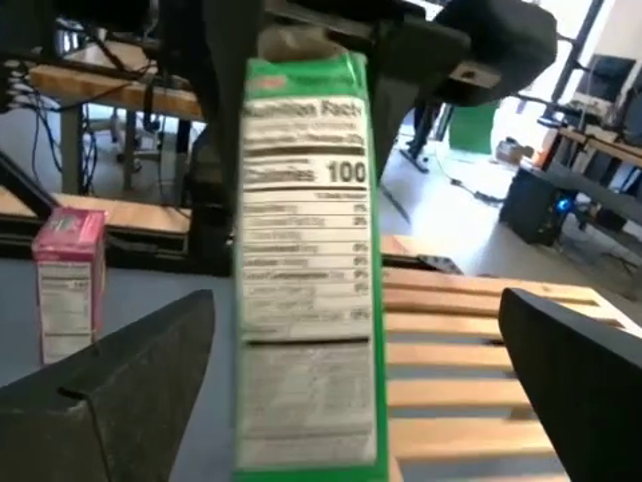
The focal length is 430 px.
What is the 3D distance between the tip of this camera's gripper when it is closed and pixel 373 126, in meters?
0.07

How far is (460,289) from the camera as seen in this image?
0.31 meters

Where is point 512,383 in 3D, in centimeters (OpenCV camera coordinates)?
(10.3, 7.6, 23.2)

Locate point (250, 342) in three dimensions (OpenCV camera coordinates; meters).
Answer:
(-0.017, 0.024, 0.104)

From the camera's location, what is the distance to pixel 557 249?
10.906 ft

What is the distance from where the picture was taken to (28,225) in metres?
0.53

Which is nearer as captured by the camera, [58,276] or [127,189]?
[58,276]

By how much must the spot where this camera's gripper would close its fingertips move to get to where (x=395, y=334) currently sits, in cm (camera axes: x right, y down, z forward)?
(3.1, 3.6, 14.3)

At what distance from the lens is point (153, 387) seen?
7.5 centimetres

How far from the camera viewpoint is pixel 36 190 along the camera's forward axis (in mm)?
479

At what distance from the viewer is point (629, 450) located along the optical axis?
7.2 cm

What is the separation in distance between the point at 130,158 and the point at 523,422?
2.78 m

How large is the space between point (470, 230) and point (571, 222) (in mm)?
1122

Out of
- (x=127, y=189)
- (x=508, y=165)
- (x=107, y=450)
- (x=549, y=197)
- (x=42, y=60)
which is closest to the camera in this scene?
(x=107, y=450)

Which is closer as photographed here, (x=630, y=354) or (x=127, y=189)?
(x=630, y=354)

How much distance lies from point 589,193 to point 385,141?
3607 mm

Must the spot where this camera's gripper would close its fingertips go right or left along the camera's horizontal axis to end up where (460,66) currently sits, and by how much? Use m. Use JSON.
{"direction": "right", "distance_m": 0.042}

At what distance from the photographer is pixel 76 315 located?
36.1 centimetres

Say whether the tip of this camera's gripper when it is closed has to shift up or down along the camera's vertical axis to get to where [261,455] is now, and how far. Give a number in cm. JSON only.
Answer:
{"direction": "down", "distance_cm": 3.1}

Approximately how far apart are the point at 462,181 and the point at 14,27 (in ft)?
11.69

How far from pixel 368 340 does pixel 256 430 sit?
0.03 m

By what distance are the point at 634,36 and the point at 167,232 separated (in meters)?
4.56

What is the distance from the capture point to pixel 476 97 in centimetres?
18.7

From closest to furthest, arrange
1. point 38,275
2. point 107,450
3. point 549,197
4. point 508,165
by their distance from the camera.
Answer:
1. point 107,450
2. point 38,275
3. point 549,197
4. point 508,165

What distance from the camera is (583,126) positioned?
3.53 meters

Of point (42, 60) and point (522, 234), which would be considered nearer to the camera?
point (42, 60)

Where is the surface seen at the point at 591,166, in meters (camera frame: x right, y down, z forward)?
(2.203, -0.604, 3.476)
